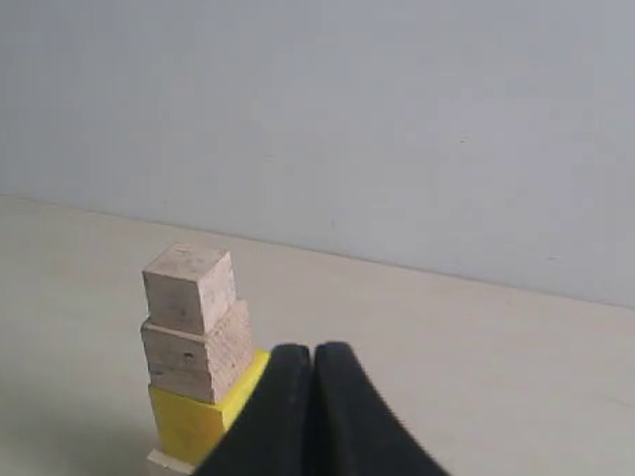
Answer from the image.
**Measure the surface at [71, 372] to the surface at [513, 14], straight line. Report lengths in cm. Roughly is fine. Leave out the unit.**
55

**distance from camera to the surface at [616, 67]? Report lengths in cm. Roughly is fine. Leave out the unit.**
60

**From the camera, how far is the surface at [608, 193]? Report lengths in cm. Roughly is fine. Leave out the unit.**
66

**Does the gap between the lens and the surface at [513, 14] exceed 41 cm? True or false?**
true

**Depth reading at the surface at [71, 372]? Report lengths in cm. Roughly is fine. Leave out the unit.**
69

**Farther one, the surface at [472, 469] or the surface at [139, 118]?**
surface at [139, 118]

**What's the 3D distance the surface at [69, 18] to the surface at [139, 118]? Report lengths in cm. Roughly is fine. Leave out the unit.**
15

